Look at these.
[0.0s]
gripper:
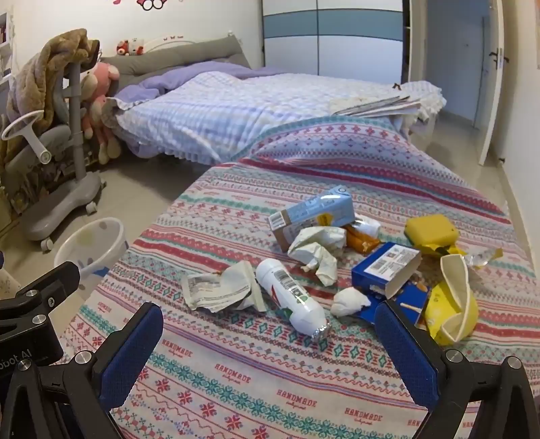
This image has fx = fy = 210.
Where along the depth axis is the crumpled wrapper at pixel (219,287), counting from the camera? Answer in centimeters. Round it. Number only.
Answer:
30
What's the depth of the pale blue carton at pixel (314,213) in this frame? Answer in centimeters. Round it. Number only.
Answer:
30
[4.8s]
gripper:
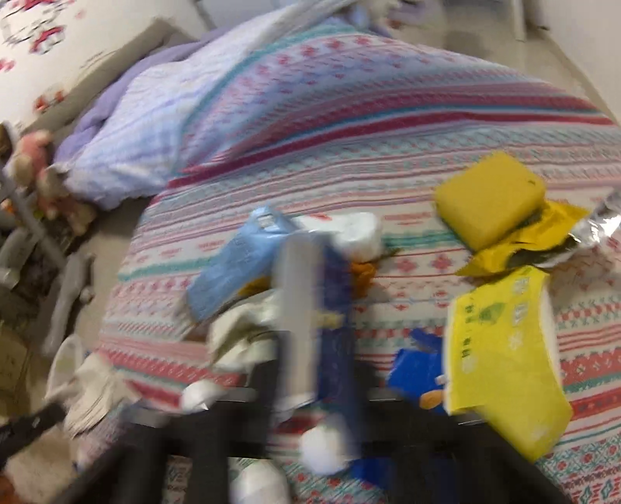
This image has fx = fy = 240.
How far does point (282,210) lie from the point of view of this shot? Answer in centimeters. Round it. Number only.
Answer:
28
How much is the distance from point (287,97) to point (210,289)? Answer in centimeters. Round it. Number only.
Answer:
22
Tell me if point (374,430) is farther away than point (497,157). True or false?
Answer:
False.
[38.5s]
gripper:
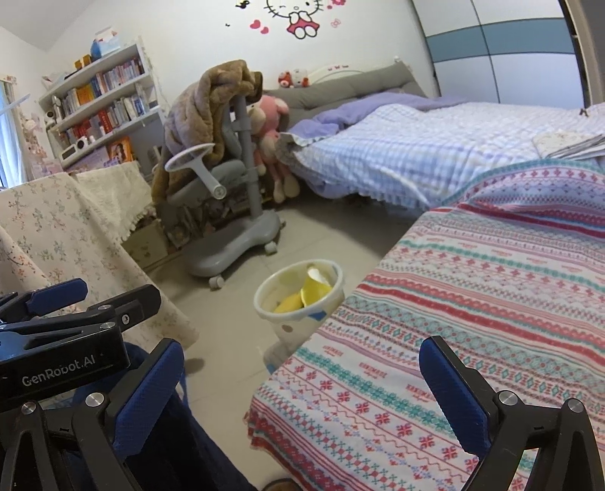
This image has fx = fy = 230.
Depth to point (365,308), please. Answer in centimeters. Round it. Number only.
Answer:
37
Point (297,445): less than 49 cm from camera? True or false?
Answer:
True.
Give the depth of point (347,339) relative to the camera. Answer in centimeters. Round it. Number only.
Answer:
33
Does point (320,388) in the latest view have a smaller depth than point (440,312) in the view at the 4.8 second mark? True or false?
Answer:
False.
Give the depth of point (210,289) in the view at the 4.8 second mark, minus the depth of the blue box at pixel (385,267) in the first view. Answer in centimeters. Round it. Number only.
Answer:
-7
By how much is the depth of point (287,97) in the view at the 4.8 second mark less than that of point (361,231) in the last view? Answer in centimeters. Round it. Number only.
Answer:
99
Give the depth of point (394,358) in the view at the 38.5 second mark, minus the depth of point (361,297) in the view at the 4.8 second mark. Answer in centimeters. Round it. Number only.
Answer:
8
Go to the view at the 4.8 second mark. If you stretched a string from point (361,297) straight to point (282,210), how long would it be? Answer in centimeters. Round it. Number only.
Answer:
14
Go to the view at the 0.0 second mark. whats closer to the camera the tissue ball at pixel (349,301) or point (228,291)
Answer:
tissue ball at pixel (349,301)
